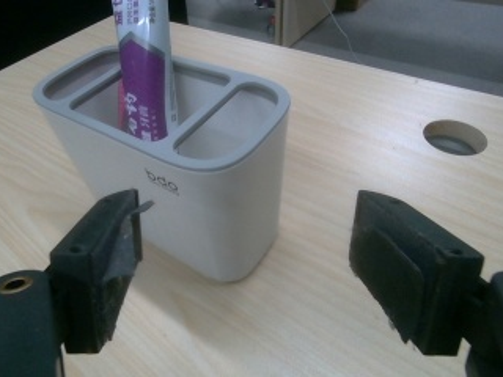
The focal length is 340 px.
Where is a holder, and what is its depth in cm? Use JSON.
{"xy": [197, 195], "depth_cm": 16.0}
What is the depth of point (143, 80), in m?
0.20
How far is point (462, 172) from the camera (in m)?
0.28
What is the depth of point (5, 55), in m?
0.56
